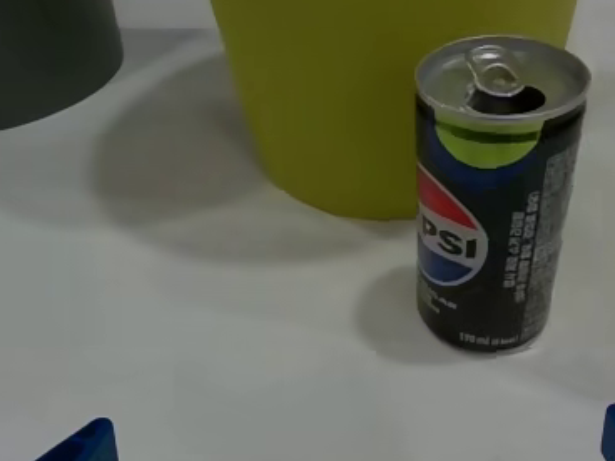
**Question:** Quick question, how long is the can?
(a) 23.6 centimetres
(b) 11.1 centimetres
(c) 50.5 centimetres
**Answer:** b

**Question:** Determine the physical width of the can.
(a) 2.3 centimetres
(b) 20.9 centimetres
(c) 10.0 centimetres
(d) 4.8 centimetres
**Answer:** d

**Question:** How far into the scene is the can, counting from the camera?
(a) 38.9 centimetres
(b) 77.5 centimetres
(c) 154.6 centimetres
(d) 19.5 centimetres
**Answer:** d

